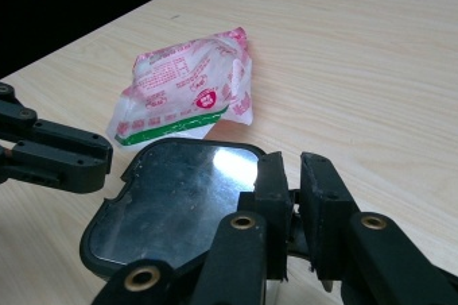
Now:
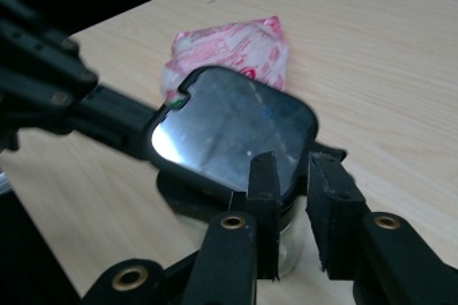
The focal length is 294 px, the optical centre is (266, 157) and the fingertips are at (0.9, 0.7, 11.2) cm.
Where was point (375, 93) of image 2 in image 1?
[349, 103]
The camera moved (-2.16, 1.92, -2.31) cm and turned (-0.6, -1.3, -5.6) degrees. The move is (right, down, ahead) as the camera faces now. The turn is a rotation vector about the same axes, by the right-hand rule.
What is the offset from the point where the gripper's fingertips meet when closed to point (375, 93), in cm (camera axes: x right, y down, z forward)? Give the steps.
In image 1: (349, 103)
Lens distortion: small
Without the rotation = (349, 103) rotated by (0.6, 1.3, 5.6) degrees = (361, 108)
Parallax in y = 108 - 93 = 15 px
Pixels from centre = 108 - 157 = -49 px
Depth = (focal length × move down - pixels from centre × move ahead) / parallax = (294 × 1.92 - (-49) × (-2.31)) / 15 = (564.48 - 113.19) / 15 = 451.29 / 15 = 30.1 cm
Right of the camera = (x - centre x) × depth / focal length = (375 - 266) × 30.1 / 294 = 11.2 cm
Down from the camera = (y - centre y) × depth / focal length = (93 - 157) × 30.1 / 294 = -6.6 cm
Offset = (right, down, depth) - fingertips = (11.2, -6.6, 30.1) - (0.9, 0.7, 11.2) = (10.3, -7.3, 18.9) cm
Would the fingertips close on that exact spot? no
